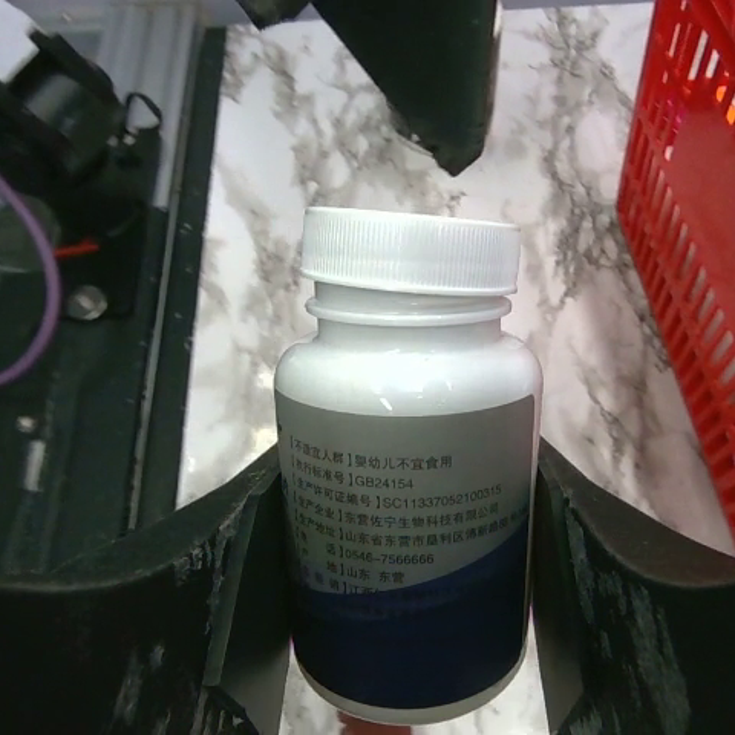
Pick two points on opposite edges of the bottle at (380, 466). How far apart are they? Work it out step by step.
True size ≈ 4.6 cm
Edge pixels: (280, 461), (534, 476)
Size in the image = √((534 - 280)² + (476 - 461)²) = 254 px
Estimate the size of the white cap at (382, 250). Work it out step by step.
True size ≈ 3.6 cm
Edge pixels: (302, 244), (518, 262)
Size in the image = √((518 - 302)² + (262 - 244)²) = 217 px
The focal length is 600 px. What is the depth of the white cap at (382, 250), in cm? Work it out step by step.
Distance = focal length · true size / size in the image = 600 · 3.6 / 217 = 10.0 cm
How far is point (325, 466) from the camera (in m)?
0.10
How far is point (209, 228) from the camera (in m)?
0.51
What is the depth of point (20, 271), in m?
0.48
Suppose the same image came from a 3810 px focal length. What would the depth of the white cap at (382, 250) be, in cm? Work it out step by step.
Distance = focal length · true size / size in the image = 3810 · 3.6 / 217 = 63.2 cm
